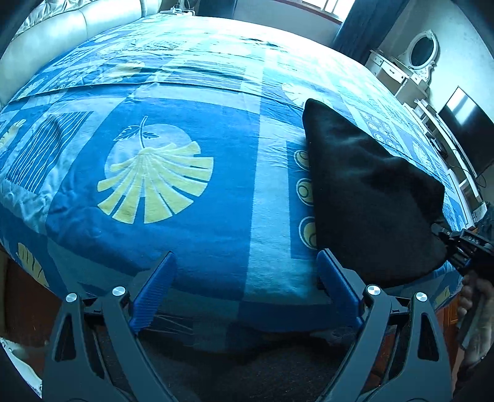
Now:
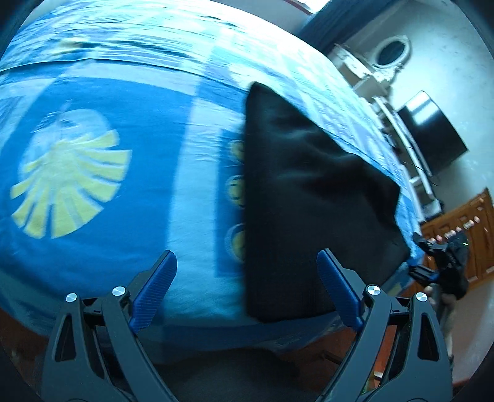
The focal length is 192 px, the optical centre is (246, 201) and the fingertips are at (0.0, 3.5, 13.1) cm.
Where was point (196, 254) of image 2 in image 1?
[275, 239]
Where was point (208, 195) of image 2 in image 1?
[282, 193]
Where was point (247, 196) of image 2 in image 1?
[314, 193]
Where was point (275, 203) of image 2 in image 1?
[338, 196]
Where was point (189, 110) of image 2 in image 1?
[257, 126]
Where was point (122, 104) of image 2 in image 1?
[198, 120]
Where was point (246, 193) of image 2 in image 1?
[313, 192]
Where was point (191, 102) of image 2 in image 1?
[257, 119]
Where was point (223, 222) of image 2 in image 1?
[296, 215]
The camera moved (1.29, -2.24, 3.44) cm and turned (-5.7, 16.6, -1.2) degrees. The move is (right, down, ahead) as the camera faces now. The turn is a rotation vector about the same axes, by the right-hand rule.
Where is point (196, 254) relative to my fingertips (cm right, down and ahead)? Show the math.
Same point in image 1: (275, 239)
Lens distortion: small
With the camera's turn undone = (275, 239) rotated by (5.7, -16.6, 1.2) degrees = (218, 219)
Disparity in y = 219 - 254 = -35 px
Pixels from centre = 219 - 201 = 18 px
Depth = (focal length × move down - pixels from centre × move ahead) / disparity = (192 × (-2.24) - 18 × 3.44) / (-35) = (-430.08 - 61.92) / (-35) = -492 / (-35) = 14.1 cm
Right of the camera ≈ -3.9 cm
Down from the camera ≈ 4.1 cm
From the fingertips = (right, down, depth) - fingertips = (-3.9, 4.1, 14.1) - (0.0, 3.5, 13.1) = (-3.9, 0.6, 1.0) cm
Between the fingers? maybe
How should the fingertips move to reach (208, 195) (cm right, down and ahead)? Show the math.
Same point in image 1: (282, 193)
Lens distortion: small
With the camera's turn undone = (282, 193) rotated by (5.7, -16.6, 1.2) degrees = (226, 174)
Disparity in y = 174 - 195 = -21 px
Pixels from centre = 174 - 201 = -27 px
Depth = (focal length × move down - pixels from centre × move ahead) / disparity = (192 × (-2.24) - (-27) × 3.44) / (-21) = (-430.08 - (-92.88)) / (-21) = -337.2 / (-21) = 16.1 cm
Right of the camera = (x - centre x) × depth / focal length = (208 - 246) × 16.1 / 192 = -3.2 cm
Down from the camera = (y - centre y) × depth / focal length = (195 - 201) × 16.1 / 192 = -0.5 cm
From the fingertips = (right, down, depth) - fingertips = (-3.2, -0.5, 16.1) - (0.0, 3.5, 13.1) = (-3.2, -4.0, 3.0) cm
Between the fingers? no
